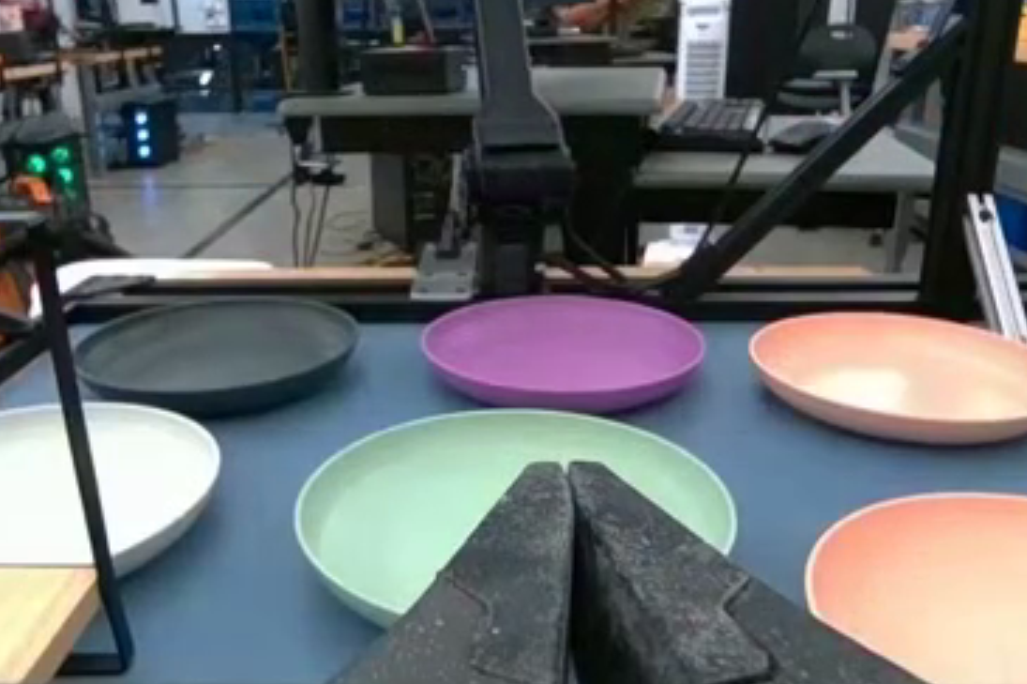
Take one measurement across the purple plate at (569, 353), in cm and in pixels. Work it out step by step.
True span ≈ 19.0 cm
Opposite edges: (422, 343), (698, 362)
Span in pixels = sqrt((698 - 422)^2 + (362 - 343)^2) = 277 px
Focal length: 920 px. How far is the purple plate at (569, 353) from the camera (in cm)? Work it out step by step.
Depth = focal length * true span / span in pixels = 920 * 19.0 / 277 = 63.1 cm
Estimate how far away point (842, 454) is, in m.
0.510
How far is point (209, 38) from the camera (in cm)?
494.3
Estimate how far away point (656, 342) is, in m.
0.657
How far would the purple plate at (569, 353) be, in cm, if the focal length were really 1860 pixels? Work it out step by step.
Depth = focal length * true span / span in pixels = 1860 * 19.0 / 277 = 127.6 cm
